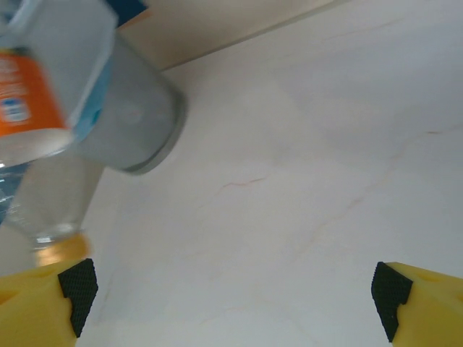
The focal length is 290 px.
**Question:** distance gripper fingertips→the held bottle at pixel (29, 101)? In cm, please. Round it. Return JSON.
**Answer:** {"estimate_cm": 17}

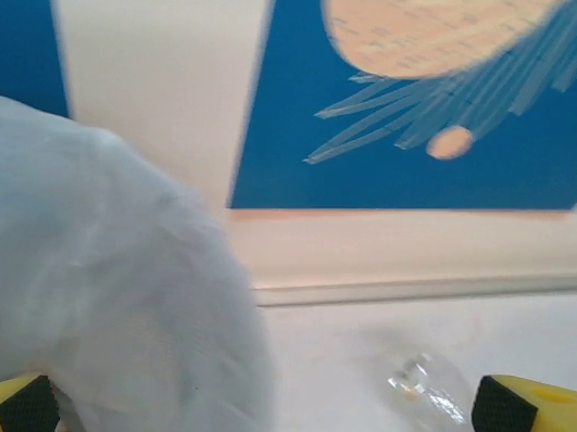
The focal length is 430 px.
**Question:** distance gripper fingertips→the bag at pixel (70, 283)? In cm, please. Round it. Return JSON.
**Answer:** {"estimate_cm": 19}

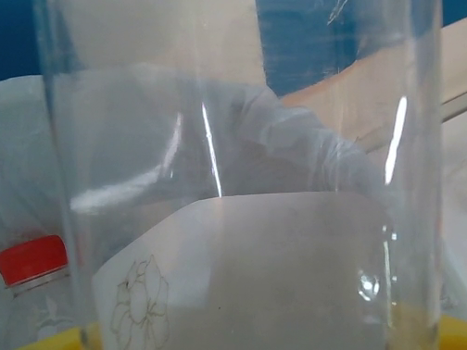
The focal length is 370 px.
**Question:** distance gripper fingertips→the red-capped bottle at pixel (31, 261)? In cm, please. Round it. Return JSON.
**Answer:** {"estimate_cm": 16}

